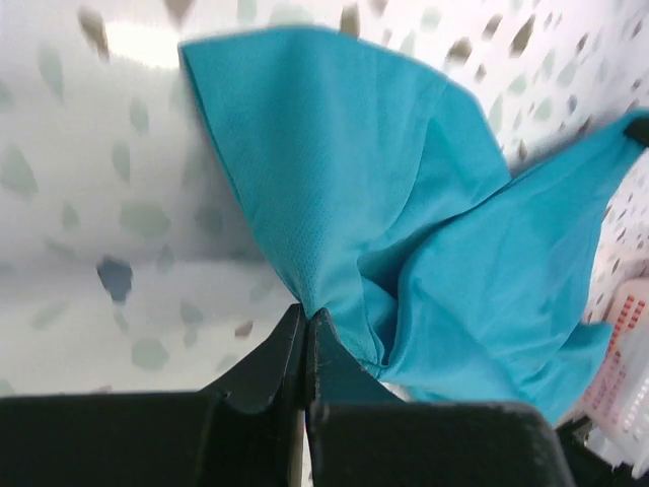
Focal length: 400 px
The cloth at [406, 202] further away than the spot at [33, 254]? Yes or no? yes
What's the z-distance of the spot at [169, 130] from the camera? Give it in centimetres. 15.4 centimetres
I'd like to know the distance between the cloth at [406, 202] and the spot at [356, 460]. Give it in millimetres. 201 millimetres
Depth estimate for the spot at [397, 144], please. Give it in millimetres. 206 millimetres
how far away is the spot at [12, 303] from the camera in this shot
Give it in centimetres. 14.5 centimetres
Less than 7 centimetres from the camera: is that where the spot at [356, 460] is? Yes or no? yes
